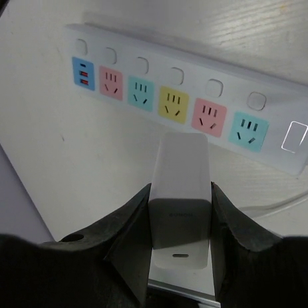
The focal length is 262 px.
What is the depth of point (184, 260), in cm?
13.5
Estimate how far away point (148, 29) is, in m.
0.282
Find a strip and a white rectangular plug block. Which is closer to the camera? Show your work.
Strip: pixel (199, 82), depth ≈ 25.0 cm
White rectangular plug block: pixel (181, 200), depth ≈ 11.4 cm
Comparison: 11.4 < 25.0
Answer: white rectangular plug block
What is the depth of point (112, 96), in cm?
30.8
